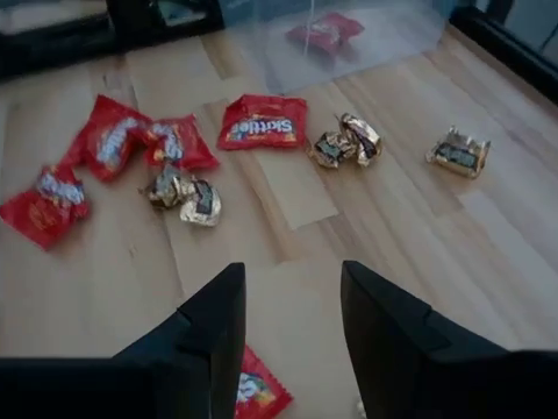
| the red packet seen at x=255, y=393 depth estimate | 228 millimeters. |
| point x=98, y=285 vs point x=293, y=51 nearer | Point x=98, y=285. |
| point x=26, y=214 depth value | 295 millimeters. |
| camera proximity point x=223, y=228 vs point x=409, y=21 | Point x=223, y=228. |
